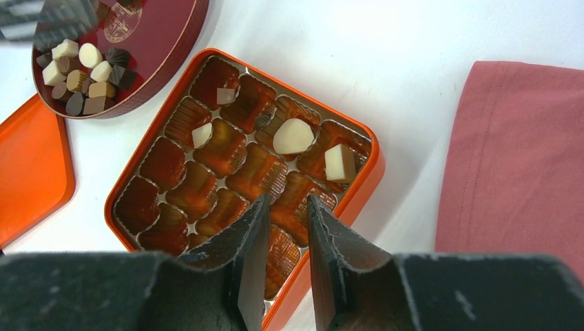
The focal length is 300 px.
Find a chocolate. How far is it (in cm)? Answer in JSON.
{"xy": [122, 76], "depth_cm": 35.6}
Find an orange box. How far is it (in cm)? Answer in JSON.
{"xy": [185, 189], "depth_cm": 26.8}
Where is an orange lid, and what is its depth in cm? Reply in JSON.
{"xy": [37, 177], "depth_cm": 39.7}
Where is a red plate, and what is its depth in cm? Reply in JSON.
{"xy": [153, 29], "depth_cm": 37.3}
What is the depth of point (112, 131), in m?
0.368
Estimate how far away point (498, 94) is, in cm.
21.5
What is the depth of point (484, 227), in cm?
20.4
